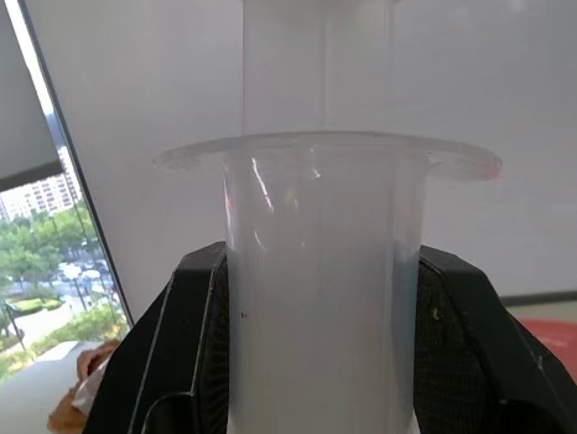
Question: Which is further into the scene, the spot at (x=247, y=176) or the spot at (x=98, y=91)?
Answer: The spot at (x=98, y=91).

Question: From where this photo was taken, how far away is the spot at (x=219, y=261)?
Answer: Approximately 87 millimetres.

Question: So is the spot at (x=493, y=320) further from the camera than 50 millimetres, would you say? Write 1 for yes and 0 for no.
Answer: 1

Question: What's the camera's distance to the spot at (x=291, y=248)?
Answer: Approximately 80 millimetres.

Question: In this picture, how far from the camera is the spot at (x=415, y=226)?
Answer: Approximately 84 millimetres.

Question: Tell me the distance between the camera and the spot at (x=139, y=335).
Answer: Approximately 67 millimetres.

